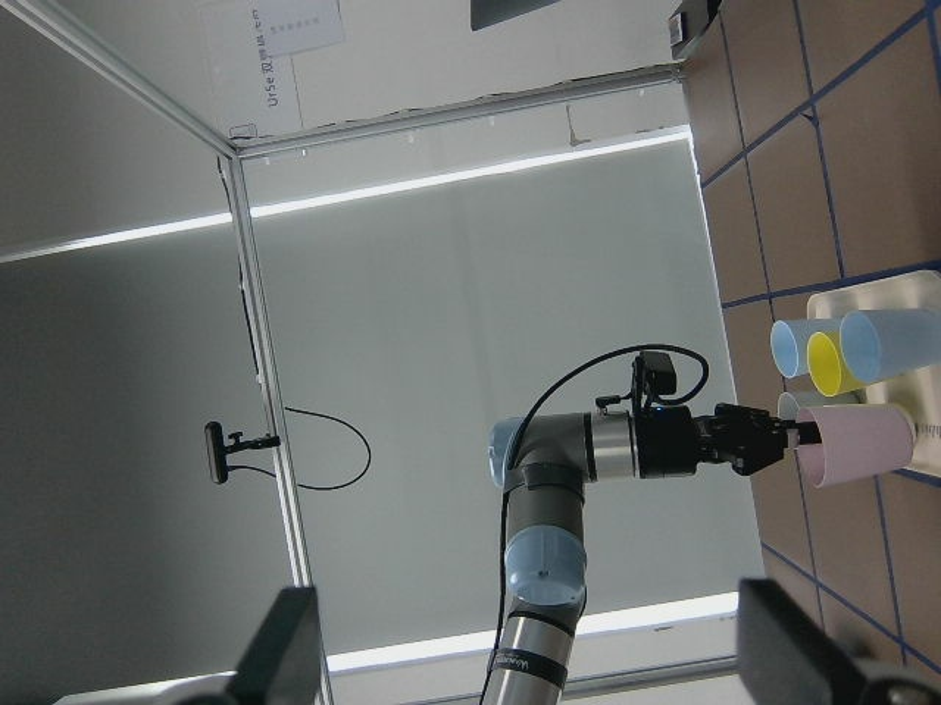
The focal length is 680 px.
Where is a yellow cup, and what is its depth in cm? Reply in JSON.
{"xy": [831, 375], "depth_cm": 80.2}
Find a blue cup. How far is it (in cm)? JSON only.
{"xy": [887, 344], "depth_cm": 67.2}
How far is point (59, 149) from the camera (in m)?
2.495
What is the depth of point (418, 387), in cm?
248.9
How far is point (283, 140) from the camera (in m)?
1.381
